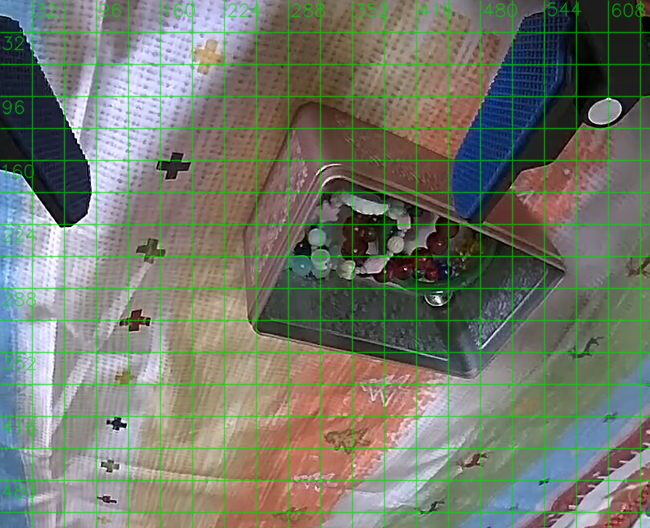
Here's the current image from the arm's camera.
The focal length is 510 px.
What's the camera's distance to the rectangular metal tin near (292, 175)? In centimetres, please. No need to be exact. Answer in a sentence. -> It's about 22cm away.
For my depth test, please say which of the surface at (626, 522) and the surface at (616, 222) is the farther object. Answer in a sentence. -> The surface at (626, 522) sits farther back.
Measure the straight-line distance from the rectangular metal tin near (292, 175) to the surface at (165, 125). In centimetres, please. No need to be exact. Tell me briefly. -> 7cm or so.
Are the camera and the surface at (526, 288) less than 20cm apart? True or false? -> false
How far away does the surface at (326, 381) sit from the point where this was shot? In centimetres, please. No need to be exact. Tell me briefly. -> Roughly 36cm from the viewpoint.
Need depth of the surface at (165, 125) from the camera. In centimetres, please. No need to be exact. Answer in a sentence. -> It's about 22cm away.
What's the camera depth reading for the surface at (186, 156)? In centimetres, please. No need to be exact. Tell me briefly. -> Approximately 24cm.
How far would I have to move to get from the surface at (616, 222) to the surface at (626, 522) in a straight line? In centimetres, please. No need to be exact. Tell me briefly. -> 63cm
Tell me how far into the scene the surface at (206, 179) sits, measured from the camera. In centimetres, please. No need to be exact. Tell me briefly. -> About 25cm from the camera.
